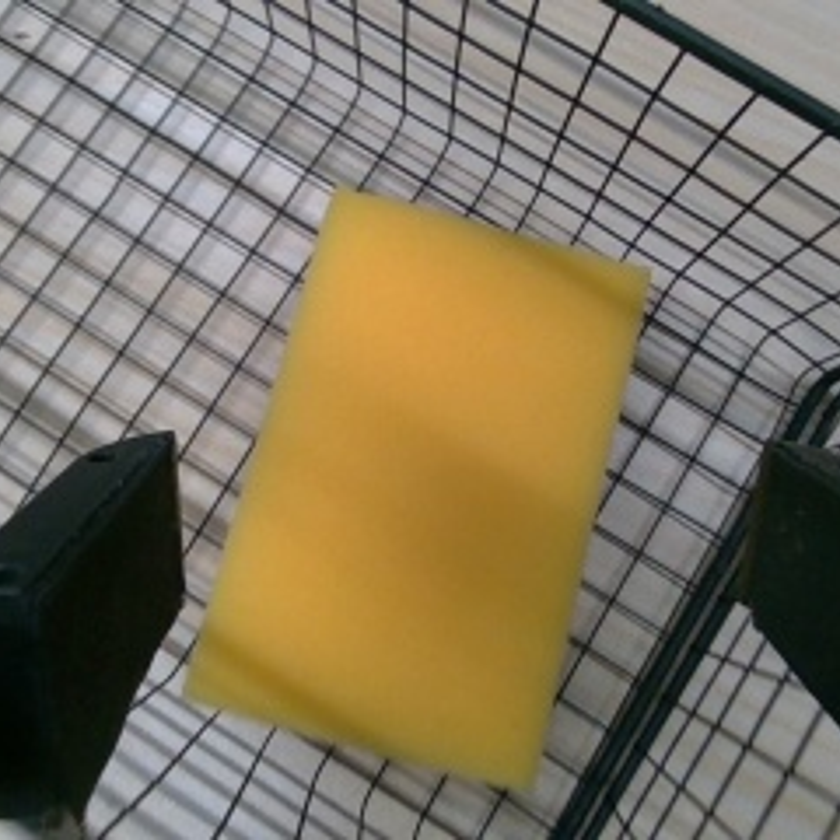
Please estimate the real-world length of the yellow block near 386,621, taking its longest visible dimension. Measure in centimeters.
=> Around 10.3 cm long.
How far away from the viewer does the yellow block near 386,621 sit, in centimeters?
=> Approximately 14.3 cm.
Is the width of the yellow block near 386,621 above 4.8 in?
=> No.
